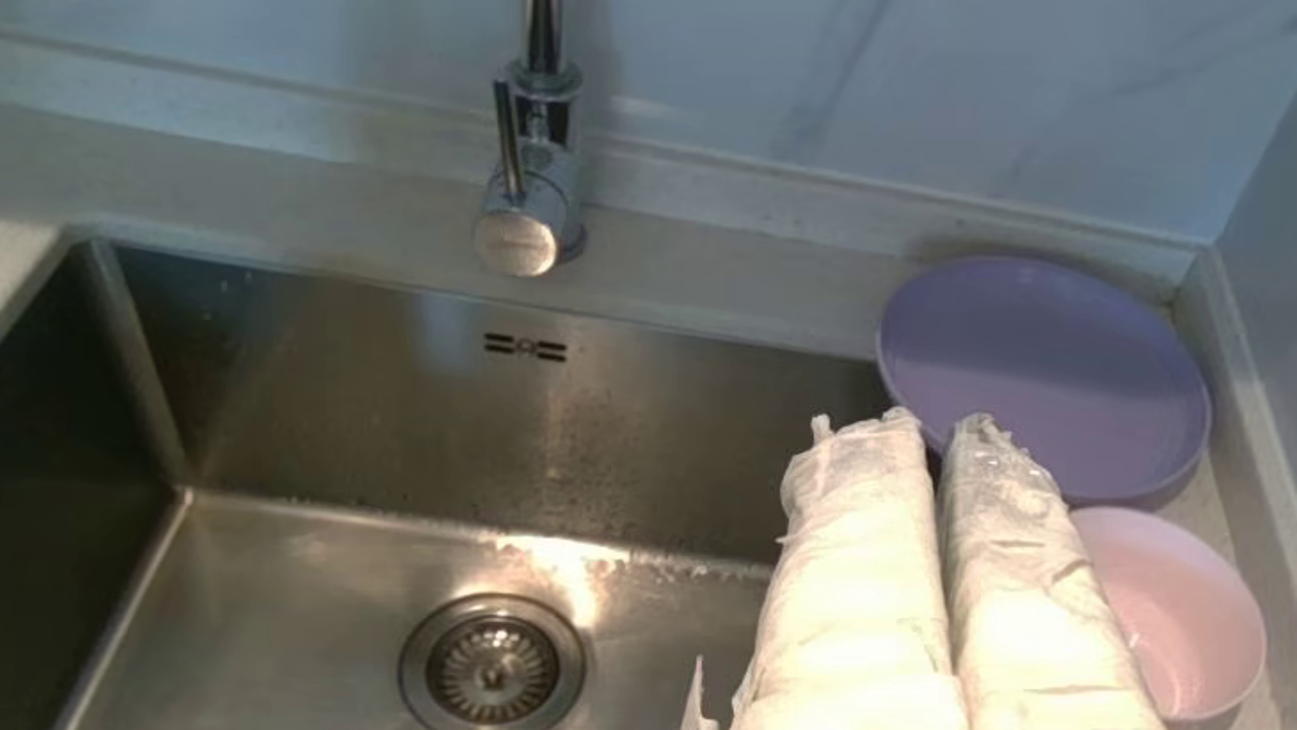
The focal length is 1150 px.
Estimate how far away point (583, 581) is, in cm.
84.9
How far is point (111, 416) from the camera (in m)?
0.72
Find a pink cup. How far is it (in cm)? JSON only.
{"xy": [1184, 617], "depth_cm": 60.6}
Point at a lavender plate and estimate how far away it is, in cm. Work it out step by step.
Position in the image: (1042, 368)
Endpoints: (882, 316), (1209, 435)
Size in the image = sqrt((1209 - 882)^2 + (435 - 316)^2) = 348 px
Actual size: about 21.5 cm
Distance from the camera = focal length * actual size / size in the image = 1150 * 21.5 / 348 = 71.0 cm
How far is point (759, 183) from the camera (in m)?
0.75
